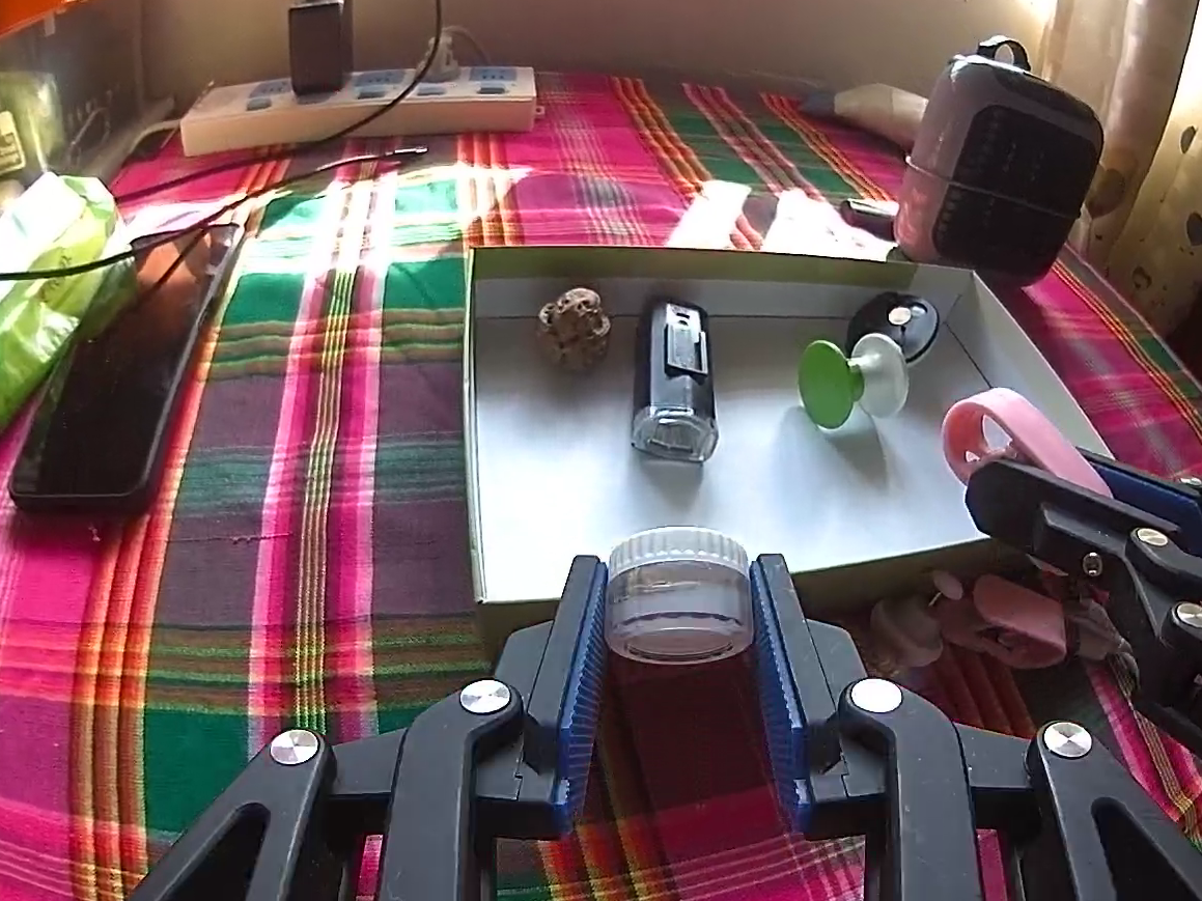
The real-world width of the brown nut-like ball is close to 1.0 in.
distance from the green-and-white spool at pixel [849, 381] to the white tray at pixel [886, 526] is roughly 2.1 in
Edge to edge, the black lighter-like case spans 1.0 in.
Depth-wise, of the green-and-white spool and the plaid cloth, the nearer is the plaid cloth.
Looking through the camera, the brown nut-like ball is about 8.7 in away.
